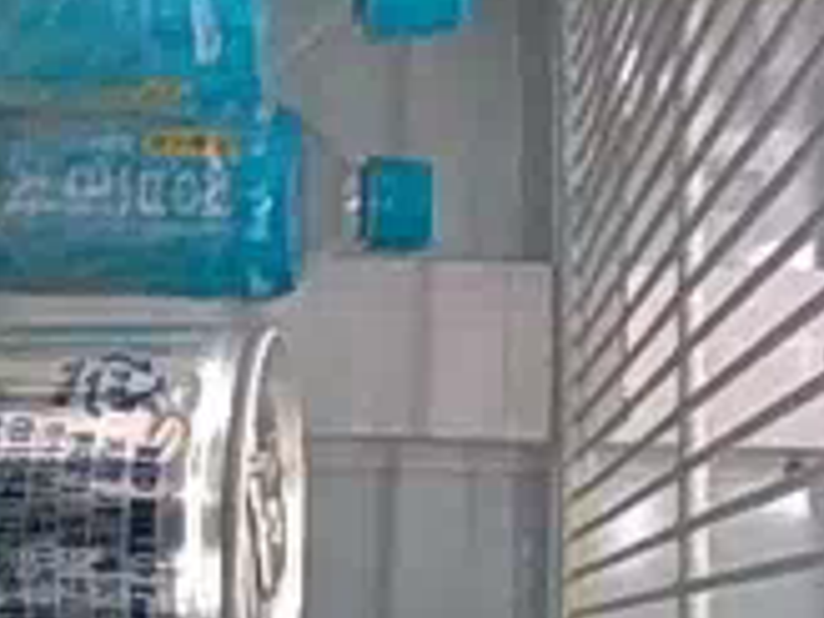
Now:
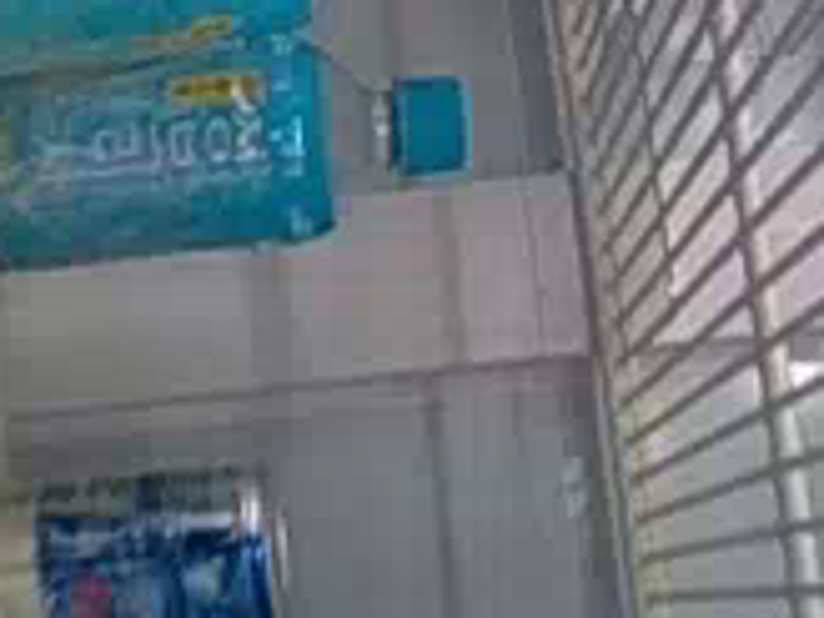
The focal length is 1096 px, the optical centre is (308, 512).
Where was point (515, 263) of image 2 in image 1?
[487, 345]
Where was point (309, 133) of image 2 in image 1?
[275, 197]
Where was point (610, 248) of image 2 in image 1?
[580, 343]
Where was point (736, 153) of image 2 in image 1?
[684, 270]
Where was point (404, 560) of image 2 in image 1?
out of view
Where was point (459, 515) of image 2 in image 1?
[400, 584]
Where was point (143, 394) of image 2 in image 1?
hidden
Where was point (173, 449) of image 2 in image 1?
hidden
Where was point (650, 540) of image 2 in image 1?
out of view
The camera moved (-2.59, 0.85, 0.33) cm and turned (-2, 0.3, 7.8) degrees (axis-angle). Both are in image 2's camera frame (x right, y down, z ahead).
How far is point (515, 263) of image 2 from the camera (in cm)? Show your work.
Same point in image 1: (487, 345)
Lens distortion: small
Corrected for the turn = (487, 345) rotated by (2, -0.3, -7.8) degrees = (455, 283)
Parallax in x = 455 − 515 = -60 px
Pixels from centre = 455 − 308 = 147 px
Depth = (focal length × move right − pixels from centre × move ahead) / parallax = (1096 × (-2.59) − 147 × 0.33) / (-60) = (-2838.64 − 48.51) / (-60) = -2887.15 / (-60) = 48.1 cm
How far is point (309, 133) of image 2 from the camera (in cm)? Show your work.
Same point in image 1: (275, 197)
Lens distortion: small
Corrected for the turn = (275, 197) rotated by (2, -0.3, -7.8) degrees = (223, 163)
Parallax in x = 223 − 309 = -86 px
Pixels from centre = 223 − 308 = -85 px
Depth = (focal length × move right − pixels from centre × move ahead) / parallax = (1096 × (-2.59) − (-85) × 0.33) / (-86) = (-2838.64 − (-28.05)) / (-86) = -2810.59 / (-86) = 32.7 cm
